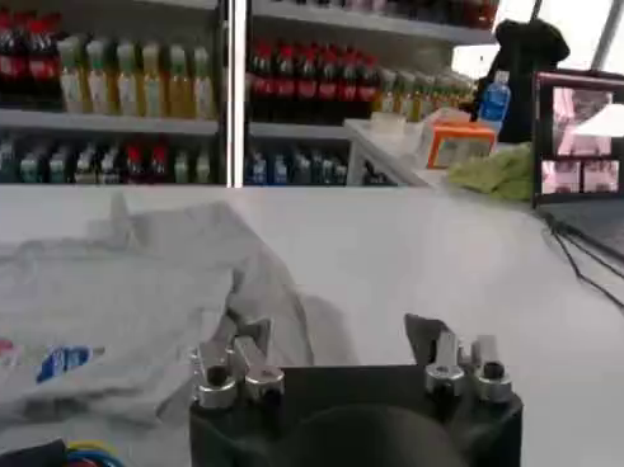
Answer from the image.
So how far is point <83, 338> from point <325, 165>?
A. 2.457 metres B. 1.237 metres C. 4.882 metres
-> B.
Which object, point <187, 24> or point <608, 121>, has more distance to the camera?
A. point <608, 121> B. point <187, 24>
-> B.
what depth is point <184, 259> at
A. 1.451 metres B. 0.687 metres C. 0.998 metres D. 0.473 metres
-> D.
How far is point <412, 234> from where the picture was taken?
A. 0.596 metres B. 0.304 metres
-> A.
Taking 2 metres as the threshold, is point <234, 62> beyond it from the camera?
A. Yes B. No
-> B.
Compute the depth of point <325, 165> in camera coordinates.
A. 1.518 metres B. 0.806 metres
-> A.
What's the camera's distance to point <83, 338>?
A. 0.768 metres B. 0.350 metres
-> B.
Using depth, how far is point <184, 259> from point <412, 234>?
A. 0.311 metres B. 0.603 metres
-> A.
